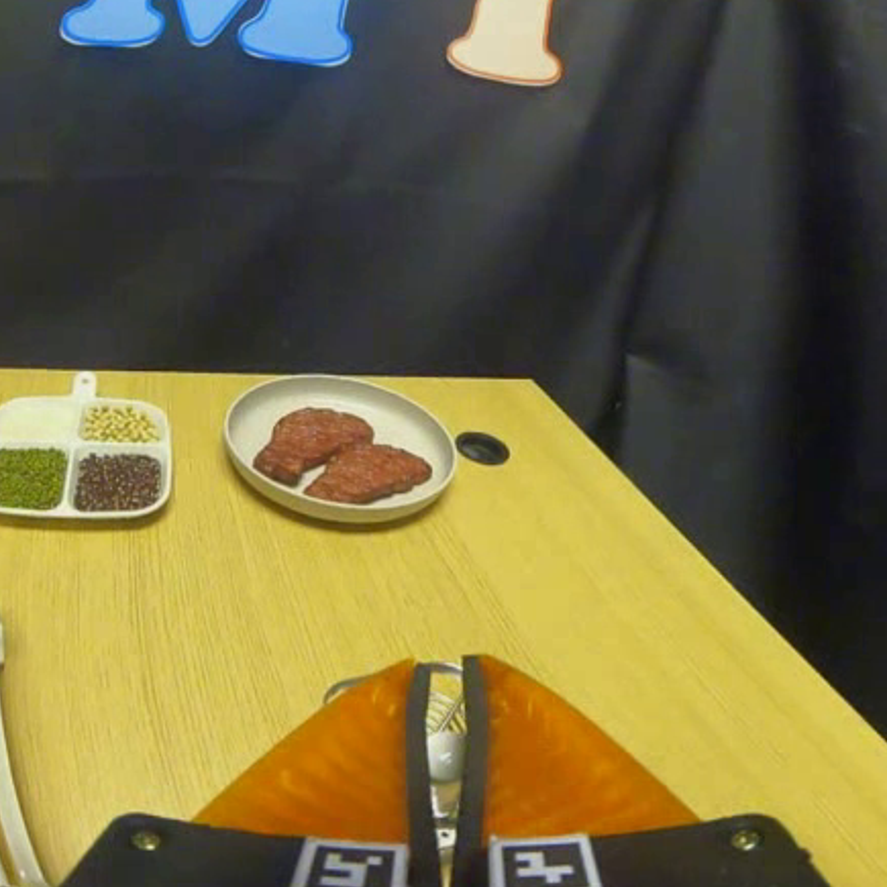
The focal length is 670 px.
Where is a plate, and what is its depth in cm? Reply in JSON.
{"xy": [270, 400], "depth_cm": 58.2}
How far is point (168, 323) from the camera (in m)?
0.74
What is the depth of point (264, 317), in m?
0.81
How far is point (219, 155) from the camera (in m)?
0.68
